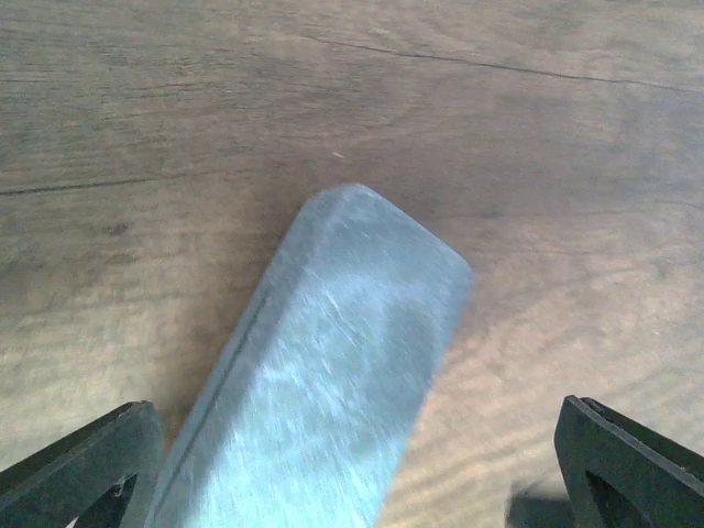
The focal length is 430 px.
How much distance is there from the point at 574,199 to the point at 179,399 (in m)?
0.236

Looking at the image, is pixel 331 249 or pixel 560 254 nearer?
pixel 331 249

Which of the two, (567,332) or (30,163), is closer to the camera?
(30,163)

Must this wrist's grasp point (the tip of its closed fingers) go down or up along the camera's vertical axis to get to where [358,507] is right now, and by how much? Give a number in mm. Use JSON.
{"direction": "down", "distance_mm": 45}

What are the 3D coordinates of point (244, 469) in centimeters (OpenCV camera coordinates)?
(-3.2, 5.7, 12.1)

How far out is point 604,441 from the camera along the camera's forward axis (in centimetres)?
7.7

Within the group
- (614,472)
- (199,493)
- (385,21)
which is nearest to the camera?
(614,472)

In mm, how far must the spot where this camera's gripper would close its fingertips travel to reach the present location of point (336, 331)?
43

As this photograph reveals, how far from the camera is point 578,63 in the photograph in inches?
9.99

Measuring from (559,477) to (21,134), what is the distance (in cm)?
30.7

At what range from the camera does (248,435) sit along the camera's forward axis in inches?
4.78

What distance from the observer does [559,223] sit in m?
0.249

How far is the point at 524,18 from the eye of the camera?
22.7 centimetres

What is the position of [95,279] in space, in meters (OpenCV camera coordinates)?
(-0.080, 0.004, 0.130)

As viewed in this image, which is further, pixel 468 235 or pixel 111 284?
pixel 468 235

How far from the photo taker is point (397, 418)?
0.150 metres

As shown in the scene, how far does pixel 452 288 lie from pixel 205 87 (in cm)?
11.2

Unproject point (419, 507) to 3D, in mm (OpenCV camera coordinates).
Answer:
(30, 113, 202)

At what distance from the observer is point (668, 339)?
0.327 meters

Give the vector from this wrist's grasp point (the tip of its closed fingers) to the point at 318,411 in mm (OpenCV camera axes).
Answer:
(-12, 10, 38)

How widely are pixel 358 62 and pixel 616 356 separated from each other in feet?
0.832

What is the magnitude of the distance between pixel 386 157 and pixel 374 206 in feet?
0.168

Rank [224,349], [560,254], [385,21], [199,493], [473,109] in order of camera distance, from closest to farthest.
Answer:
[199,493] → [224,349] → [385,21] → [473,109] → [560,254]

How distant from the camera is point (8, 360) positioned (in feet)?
0.394

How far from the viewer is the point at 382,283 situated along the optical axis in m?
0.144

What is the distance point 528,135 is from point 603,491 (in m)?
0.195

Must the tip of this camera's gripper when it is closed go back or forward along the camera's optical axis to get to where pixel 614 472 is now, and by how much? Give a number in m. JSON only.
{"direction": "back", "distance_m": 0.021}
